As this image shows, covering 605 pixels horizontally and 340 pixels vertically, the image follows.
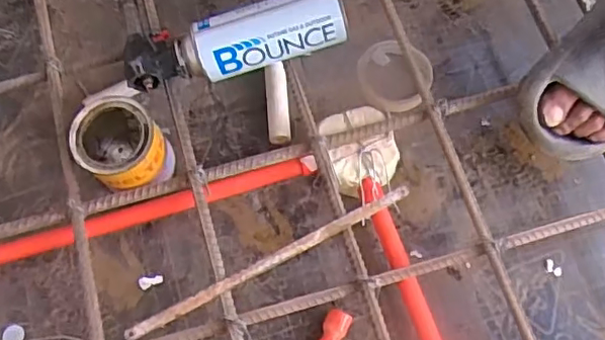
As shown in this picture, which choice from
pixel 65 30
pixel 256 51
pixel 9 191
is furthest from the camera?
pixel 65 30

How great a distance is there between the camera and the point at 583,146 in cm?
61.6

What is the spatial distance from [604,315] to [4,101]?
745 millimetres

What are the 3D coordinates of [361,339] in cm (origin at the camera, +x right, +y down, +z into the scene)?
(6.3, 18.1, 63.3)

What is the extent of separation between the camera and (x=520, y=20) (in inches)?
31.42

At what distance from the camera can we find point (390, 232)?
0.643 m

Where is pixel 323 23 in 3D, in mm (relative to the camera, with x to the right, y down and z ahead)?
(22, -153, 621)

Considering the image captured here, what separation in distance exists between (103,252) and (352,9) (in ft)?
1.439

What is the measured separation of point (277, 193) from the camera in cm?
69.0

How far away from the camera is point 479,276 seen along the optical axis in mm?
651

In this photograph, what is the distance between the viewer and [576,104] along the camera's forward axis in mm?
606

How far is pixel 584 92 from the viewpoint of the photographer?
2.017ft

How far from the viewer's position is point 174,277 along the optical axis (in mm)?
661

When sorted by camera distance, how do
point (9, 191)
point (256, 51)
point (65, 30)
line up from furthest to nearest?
point (65, 30)
point (9, 191)
point (256, 51)

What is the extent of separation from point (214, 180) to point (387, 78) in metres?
0.256

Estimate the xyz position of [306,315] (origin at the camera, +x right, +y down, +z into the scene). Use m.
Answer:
(0.004, 0.157, 0.640)

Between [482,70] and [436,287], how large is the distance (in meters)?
0.289

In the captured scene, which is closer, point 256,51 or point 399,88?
point 256,51

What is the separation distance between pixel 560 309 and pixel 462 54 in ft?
1.091

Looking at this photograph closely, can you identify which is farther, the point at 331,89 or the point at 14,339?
the point at 331,89

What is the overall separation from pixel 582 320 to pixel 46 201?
61.4cm

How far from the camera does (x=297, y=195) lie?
692mm
